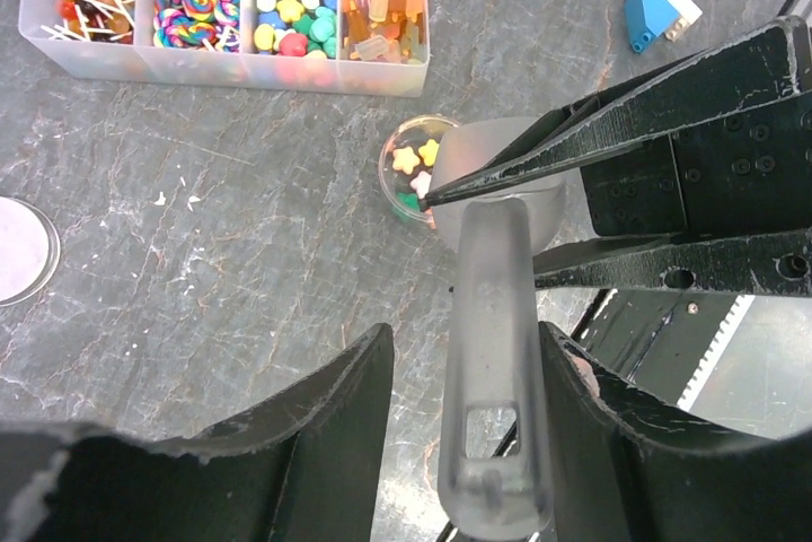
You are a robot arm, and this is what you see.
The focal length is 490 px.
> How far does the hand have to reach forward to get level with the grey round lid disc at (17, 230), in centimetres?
The grey round lid disc at (17, 230): 17.8 cm.
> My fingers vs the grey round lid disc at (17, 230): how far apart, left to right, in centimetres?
It's 33.8 cm left.
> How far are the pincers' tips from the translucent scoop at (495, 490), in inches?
My estimate: 2.0 in.
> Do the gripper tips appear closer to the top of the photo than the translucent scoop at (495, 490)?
Yes.
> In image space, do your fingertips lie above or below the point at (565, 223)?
In the picture, the fingertips are below the point at (565, 223).
